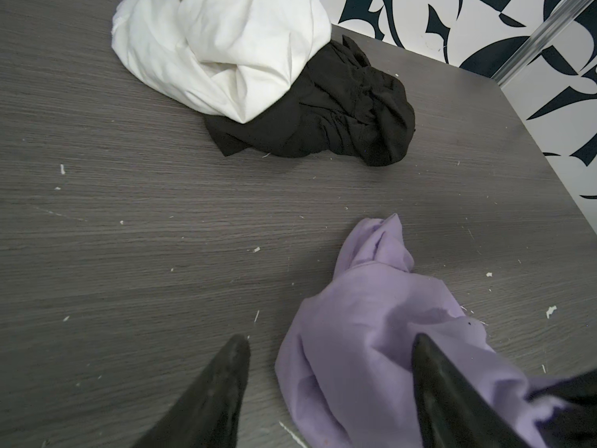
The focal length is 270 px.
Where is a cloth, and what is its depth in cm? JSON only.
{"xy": [217, 35], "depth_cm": 26.9}
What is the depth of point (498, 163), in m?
0.53
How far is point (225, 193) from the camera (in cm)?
27.9
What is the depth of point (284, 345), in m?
0.20
